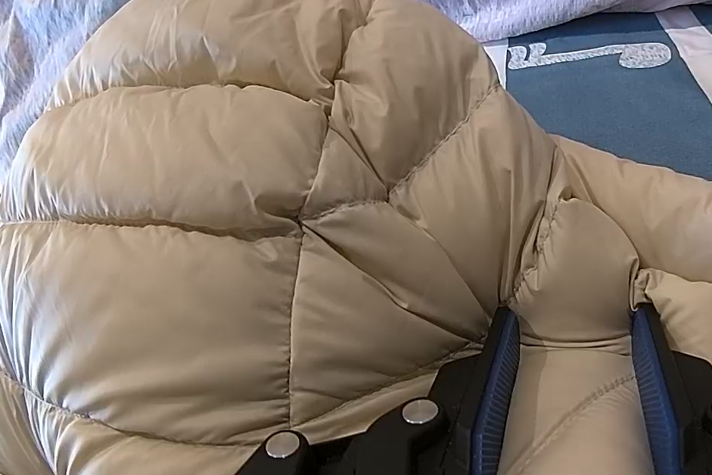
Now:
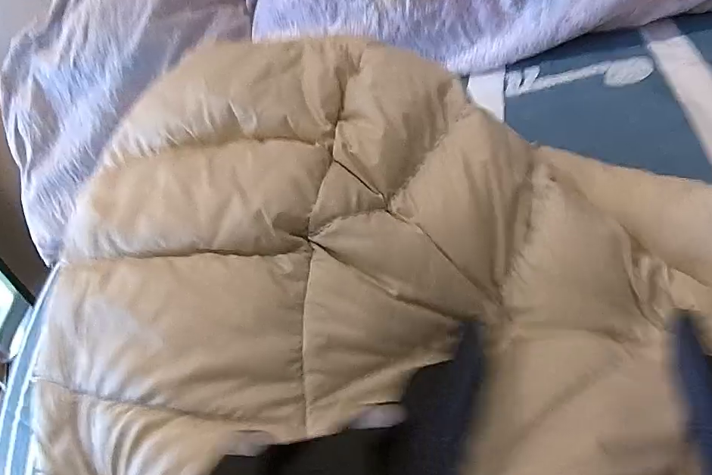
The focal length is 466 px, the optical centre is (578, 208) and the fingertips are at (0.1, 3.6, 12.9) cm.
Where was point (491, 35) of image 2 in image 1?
[497, 4]
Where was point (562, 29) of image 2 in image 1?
[577, 4]
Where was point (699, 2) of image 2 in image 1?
out of view
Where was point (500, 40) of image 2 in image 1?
[507, 10]
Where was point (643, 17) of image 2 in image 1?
[663, 1]
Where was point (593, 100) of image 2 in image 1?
[606, 82]
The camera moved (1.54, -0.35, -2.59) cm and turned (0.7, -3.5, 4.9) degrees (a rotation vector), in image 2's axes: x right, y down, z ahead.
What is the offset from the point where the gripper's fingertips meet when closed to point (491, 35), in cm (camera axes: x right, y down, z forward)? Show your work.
Match in image 1: (497, 4)
Lens distortion: too large to triangulate
Depth ≈ 31.7 cm
Right of the camera ≈ -6.3 cm
Down from the camera ≈ -12.4 cm
Offset = (right, down, depth) - fingertips = (-6.3, -12.4, 31.7) - (0.1, 3.6, 12.9) = (-6.4, -16.0, 18.8) cm
If I closed now, would that point be between the fingertips? no
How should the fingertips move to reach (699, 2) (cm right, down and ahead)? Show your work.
Match in image 1: out of view, so can't triangulate
Depth ≈ 30.4 cm
Right of the camera ≈ 8.7 cm
Down from the camera ≈ -14.7 cm
Offset = (right, down, depth) - fingertips = (8.7, -14.7, 30.4) - (0.1, 3.6, 12.9) = (8.6, -18.3, 17.5) cm
If I closed now, would that point be between the fingertips? no
